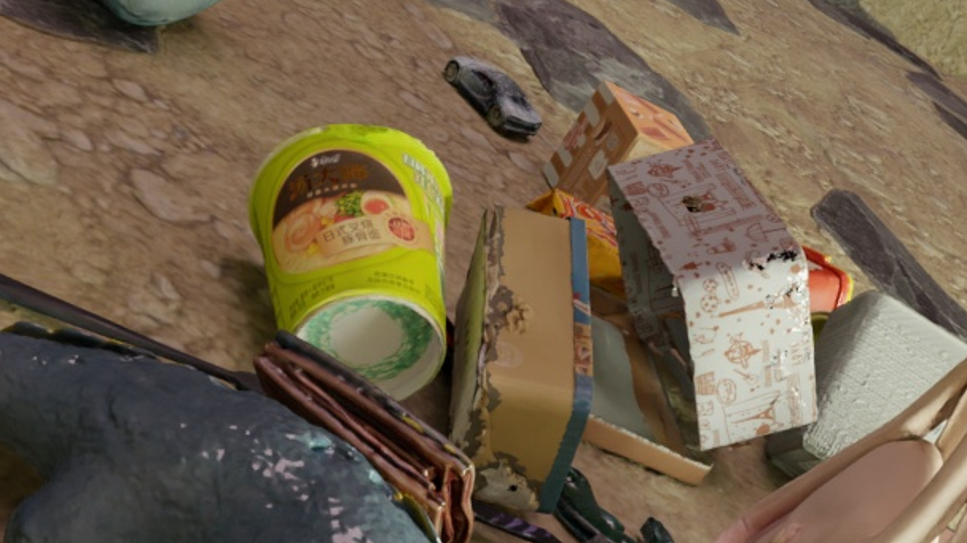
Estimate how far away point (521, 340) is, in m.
0.74
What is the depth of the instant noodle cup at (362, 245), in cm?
75.3
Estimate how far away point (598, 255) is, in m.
1.04
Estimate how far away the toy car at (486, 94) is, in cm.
124.2
